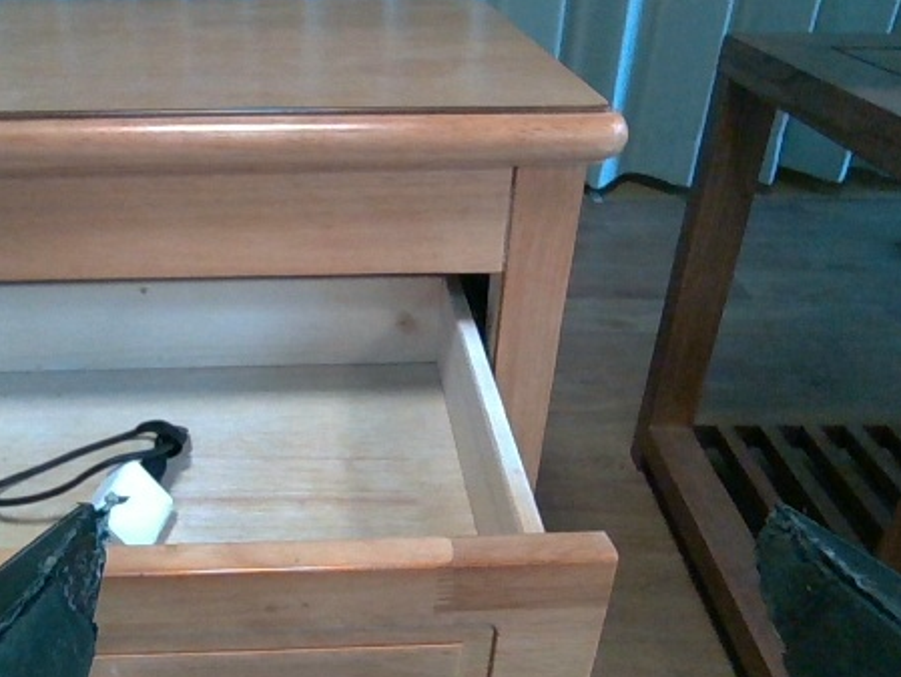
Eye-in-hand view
Operator: How much more must the gripper move forward for its fingers to be level with the charger near (135, 503)? [millimetres] Just the number.
Robot: 241
Operator: To center the gripper on the charger near (135, 503), go left or right?
Robot: left
